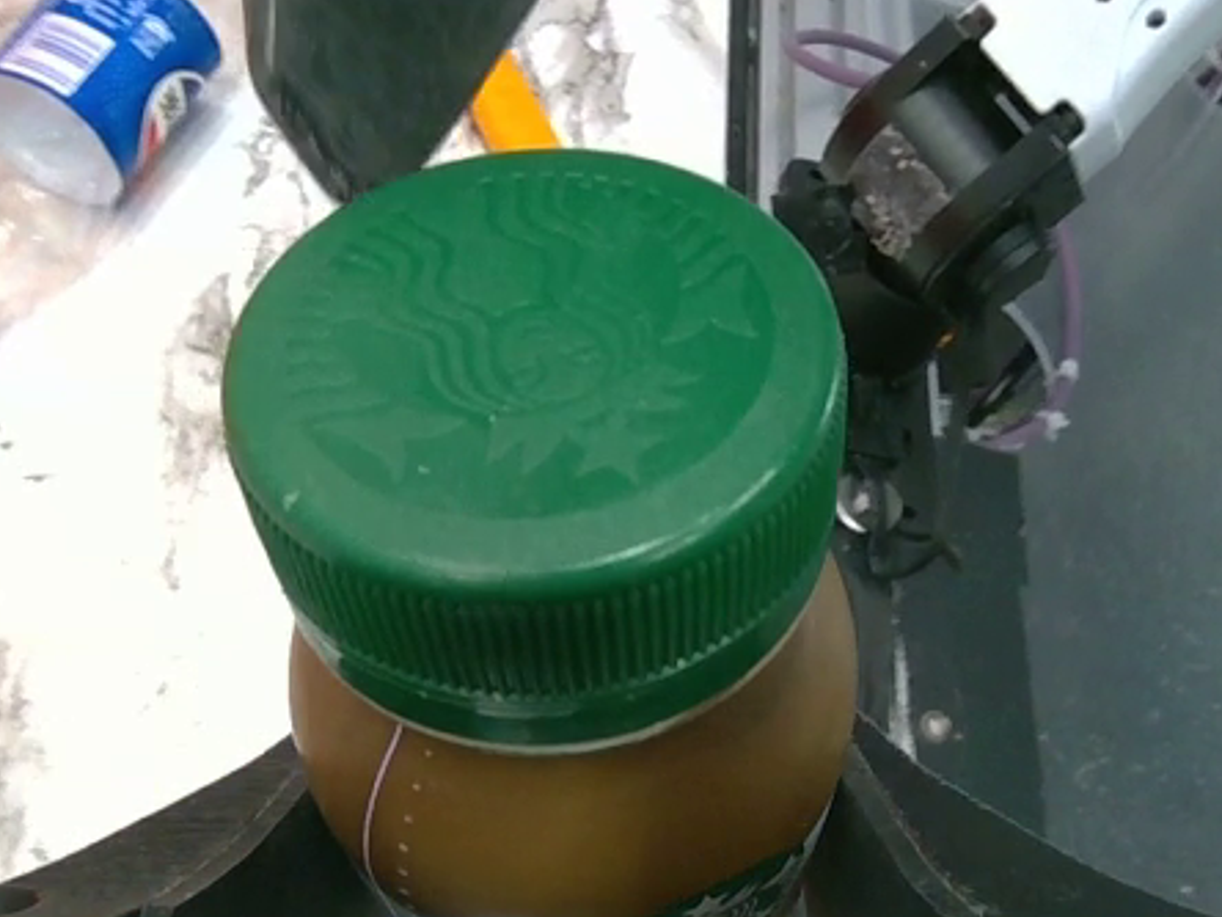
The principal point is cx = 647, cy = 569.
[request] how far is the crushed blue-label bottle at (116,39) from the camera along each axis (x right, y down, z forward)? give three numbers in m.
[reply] (-0.196, -0.195, 0.393)
